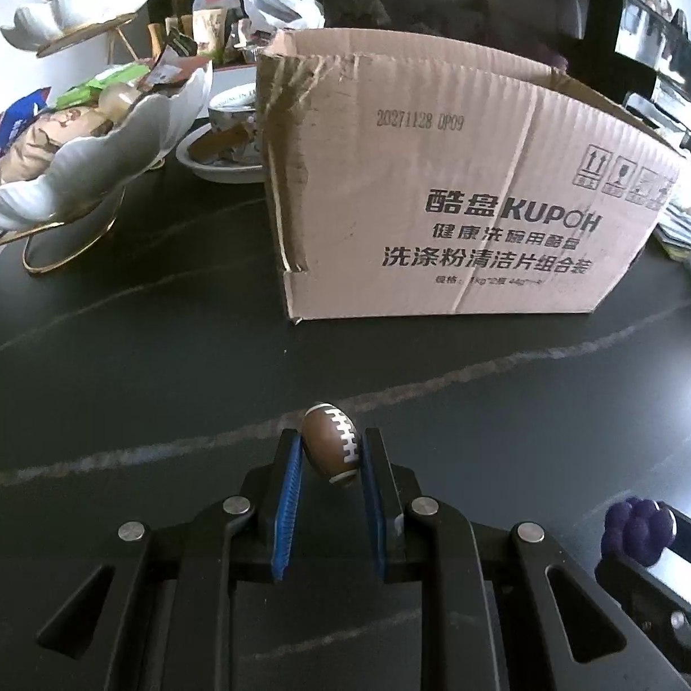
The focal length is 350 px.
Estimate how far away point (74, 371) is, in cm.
19.4
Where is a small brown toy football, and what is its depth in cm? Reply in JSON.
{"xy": [327, 432], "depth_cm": 11.7}
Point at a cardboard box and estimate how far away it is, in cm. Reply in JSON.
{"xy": [440, 175], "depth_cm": 12.5}
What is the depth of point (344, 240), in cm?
15.5
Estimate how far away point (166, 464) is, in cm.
16.3
